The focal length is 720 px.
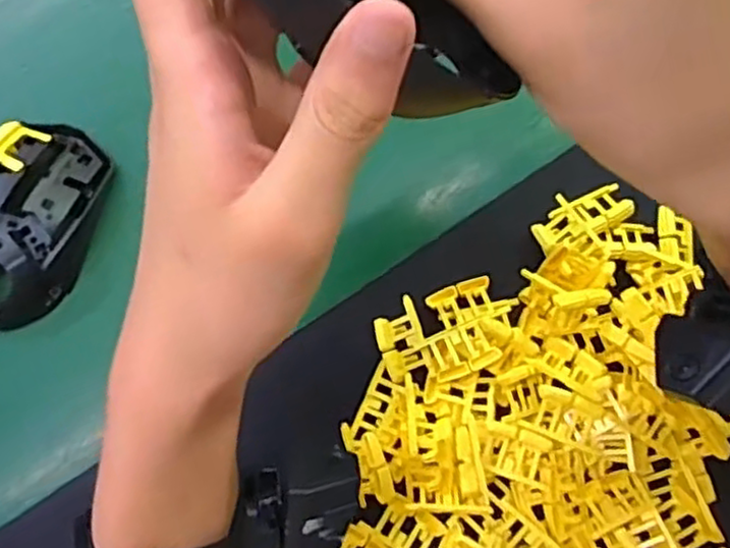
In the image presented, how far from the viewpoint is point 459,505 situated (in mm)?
364

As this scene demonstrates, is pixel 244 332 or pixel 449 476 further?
pixel 449 476

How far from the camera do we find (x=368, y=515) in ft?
1.229

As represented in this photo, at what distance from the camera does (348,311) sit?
1.276ft

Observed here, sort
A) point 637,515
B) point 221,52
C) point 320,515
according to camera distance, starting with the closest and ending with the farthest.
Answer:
point 221,52
point 320,515
point 637,515

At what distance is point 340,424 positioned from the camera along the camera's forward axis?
1.235 ft

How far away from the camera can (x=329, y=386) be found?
0.379 metres

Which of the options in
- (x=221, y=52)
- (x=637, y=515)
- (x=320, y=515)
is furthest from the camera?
(x=637, y=515)

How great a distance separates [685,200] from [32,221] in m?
0.330

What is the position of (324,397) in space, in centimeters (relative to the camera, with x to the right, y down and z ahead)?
(-2.1, 6.5, 37.7)

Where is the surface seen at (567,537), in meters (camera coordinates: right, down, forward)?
(0.104, 0.135, 0.360)

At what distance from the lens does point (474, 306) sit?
0.386 metres

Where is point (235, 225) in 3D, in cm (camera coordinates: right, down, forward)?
(-3.3, -1.2, 18.6)

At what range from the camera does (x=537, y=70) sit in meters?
0.199

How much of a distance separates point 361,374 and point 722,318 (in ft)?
0.606

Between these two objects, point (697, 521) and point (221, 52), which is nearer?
point (221, 52)

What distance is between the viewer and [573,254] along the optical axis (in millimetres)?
371

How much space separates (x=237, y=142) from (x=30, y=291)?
0.878ft

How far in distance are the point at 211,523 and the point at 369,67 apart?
165 mm

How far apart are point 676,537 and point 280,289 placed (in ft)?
0.959

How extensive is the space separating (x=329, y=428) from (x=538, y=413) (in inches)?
4.28

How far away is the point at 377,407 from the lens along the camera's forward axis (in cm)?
38.1

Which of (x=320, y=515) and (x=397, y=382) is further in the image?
(x=397, y=382)
